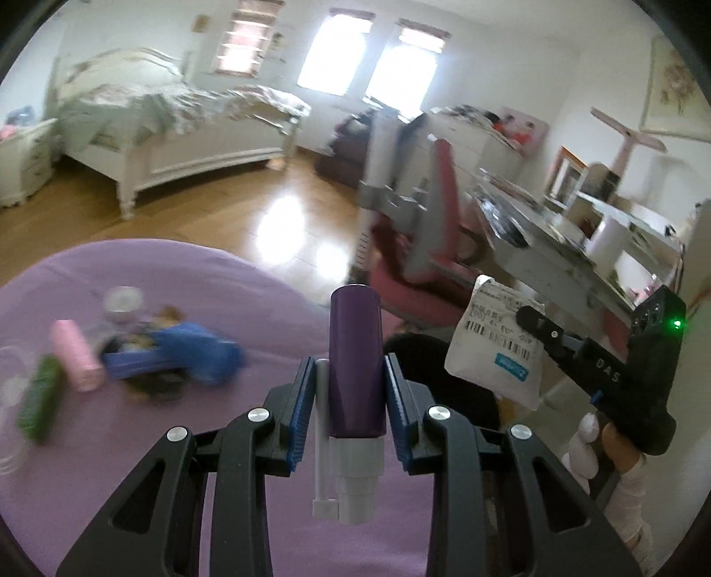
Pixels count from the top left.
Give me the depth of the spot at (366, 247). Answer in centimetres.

86.5 cm.

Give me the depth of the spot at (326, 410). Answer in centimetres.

10.4 cm.

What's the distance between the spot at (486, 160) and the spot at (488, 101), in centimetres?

107.3 cm.

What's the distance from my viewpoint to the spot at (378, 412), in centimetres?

10.0 cm.

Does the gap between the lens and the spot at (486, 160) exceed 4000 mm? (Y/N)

N.

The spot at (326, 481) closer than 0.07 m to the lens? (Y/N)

N.

